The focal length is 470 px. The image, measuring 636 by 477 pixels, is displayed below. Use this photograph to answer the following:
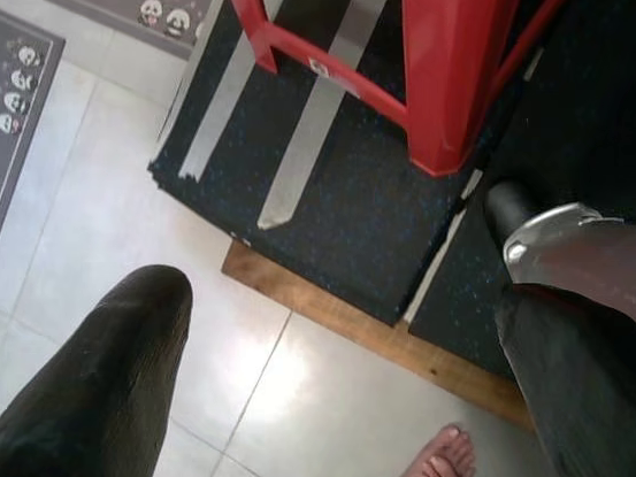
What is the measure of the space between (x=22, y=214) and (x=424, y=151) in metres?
0.786

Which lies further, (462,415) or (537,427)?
(462,415)

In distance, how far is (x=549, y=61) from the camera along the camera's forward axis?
1.896 ft

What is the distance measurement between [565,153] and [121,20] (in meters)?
0.744

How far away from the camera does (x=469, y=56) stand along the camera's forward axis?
1.036 ft

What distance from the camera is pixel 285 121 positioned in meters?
0.642

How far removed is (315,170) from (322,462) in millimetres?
480

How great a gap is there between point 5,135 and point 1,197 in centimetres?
12.2

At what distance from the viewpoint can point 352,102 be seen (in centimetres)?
61.7

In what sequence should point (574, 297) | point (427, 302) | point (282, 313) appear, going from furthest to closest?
point (282, 313) → point (427, 302) → point (574, 297)

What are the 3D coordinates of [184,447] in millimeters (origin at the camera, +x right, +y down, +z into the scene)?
(-241, 378, 834)

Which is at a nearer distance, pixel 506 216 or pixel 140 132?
pixel 506 216

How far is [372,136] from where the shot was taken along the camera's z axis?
61.6 centimetres

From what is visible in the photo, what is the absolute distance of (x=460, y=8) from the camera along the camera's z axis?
0.848ft

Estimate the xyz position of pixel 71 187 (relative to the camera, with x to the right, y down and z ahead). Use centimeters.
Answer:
(-46.1, -9.5, 86.1)

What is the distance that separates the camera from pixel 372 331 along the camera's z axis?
65.9 centimetres

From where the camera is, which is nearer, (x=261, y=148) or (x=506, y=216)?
(x=506, y=216)

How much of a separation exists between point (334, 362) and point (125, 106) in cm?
57.4

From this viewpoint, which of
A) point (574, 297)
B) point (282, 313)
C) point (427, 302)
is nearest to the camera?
point (574, 297)

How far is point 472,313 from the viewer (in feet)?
1.997

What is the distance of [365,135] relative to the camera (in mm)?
618

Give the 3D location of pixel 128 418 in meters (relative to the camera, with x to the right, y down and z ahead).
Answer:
(-0.026, 0.025, 0.063)

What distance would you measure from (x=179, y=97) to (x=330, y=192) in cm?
26.8
